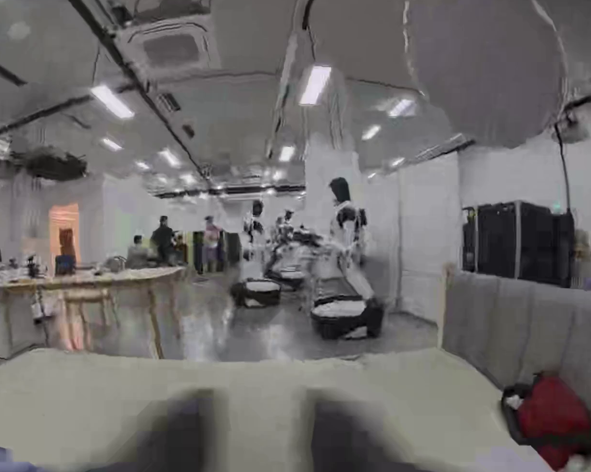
**Question:** Calculate the distance from the point at (54,180) to the point at (498,237).
A. 566 cm
B. 1811 cm
C. 3242 cm
D. 1012 cm
**Answer:** D.

**Question:** Calculate the distance from the point at (454,119) to the point at (123,343).
A. 196 cm
B. 322 cm
**Answer:** B.

**Question:** Calculate the distance from the point at (159,46) to the point at (460,441).
A. 599 cm
B. 384 cm
**Answer:** B.

**Question:** From this vantage point, how far off is the point at (123,343)?
A. 225 cm
B. 104 cm
C. 153 cm
**Answer:** A.

**Question:** closer one? the point at (460,441) / the point at (498,237)
A. the point at (498,237)
B. the point at (460,441)
**Answer:** B.

**Question:** The point at (367,69) is how far from the camera?
A. 1194 cm
B. 2480 cm
C. 277 cm
D. 575 cm
**Answer:** D.

**Question:** Estimate the distance from the camera to the point at (159,46).
A. 603 cm
B. 383 cm
C. 243 cm
**Answer:** C.

